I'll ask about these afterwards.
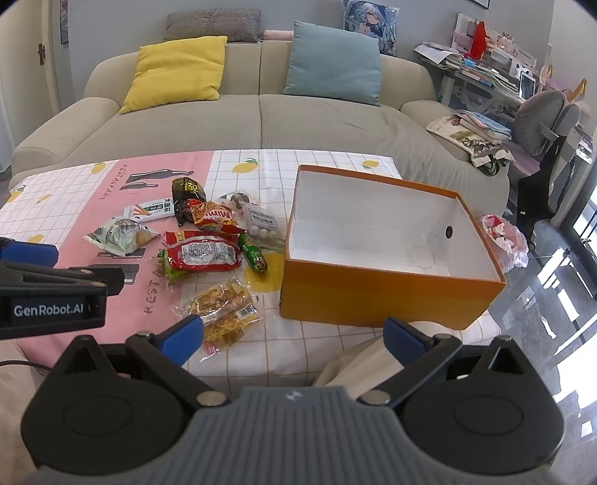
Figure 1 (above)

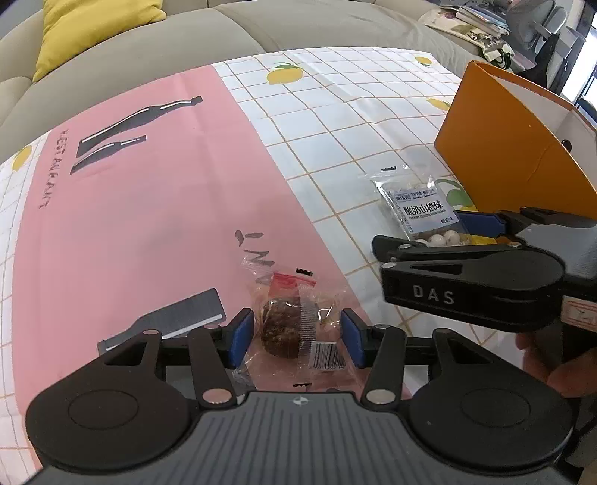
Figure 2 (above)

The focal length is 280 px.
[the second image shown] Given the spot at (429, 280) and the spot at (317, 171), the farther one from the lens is the spot at (317, 171).
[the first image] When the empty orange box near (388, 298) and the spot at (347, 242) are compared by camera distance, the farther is the spot at (347, 242).
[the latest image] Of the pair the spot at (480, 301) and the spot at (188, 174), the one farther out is the spot at (188, 174).
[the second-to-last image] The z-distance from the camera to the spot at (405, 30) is 116.3cm.
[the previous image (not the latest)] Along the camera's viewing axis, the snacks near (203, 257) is 38.1cm out.
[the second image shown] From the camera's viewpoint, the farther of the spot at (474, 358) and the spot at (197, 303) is the spot at (197, 303).
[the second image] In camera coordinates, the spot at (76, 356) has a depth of 14.2cm.
